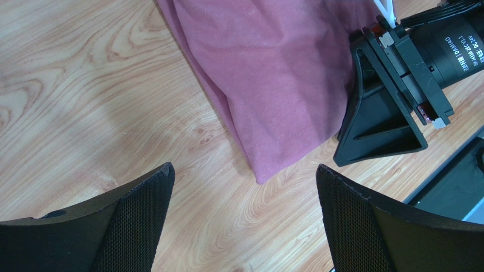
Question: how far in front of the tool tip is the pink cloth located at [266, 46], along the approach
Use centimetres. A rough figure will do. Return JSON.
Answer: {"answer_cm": 13}

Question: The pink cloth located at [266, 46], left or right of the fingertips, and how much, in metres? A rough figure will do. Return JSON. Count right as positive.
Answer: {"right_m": 0.02}

